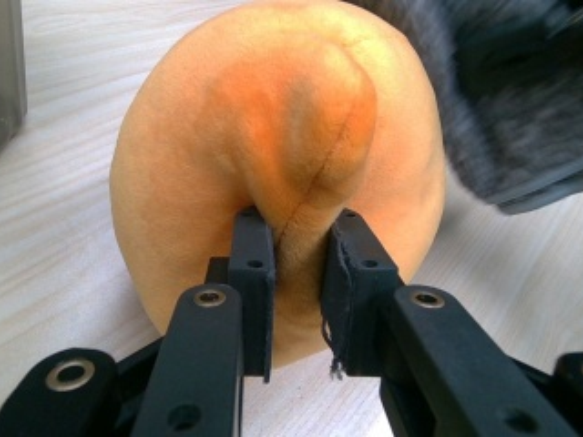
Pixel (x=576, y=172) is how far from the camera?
Depth: 17.3 cm.
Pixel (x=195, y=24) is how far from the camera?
Depth: 30.7 cm.
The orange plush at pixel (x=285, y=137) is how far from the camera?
Depth: 8.7 cm.
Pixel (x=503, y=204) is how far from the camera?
Depth: 19.8 cm.
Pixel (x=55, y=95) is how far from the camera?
Depth: 21.5 cm.
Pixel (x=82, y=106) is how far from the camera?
Depth: 21.7 cm.
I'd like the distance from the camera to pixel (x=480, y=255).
Maybe 26.6 cm.
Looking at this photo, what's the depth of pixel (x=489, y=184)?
I'd estimate 18.9 cm.
